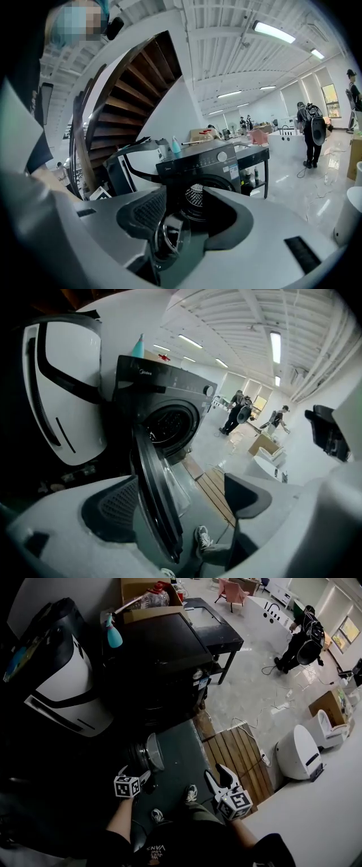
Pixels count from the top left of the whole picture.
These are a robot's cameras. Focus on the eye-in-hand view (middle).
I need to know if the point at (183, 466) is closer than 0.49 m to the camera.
No

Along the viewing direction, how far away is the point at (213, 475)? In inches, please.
45.6 in

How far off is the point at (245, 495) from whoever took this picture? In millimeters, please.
67 mm

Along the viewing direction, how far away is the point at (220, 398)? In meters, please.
5.328 m

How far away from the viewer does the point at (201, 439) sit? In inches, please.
81.1 in

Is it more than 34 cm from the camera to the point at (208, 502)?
Yes

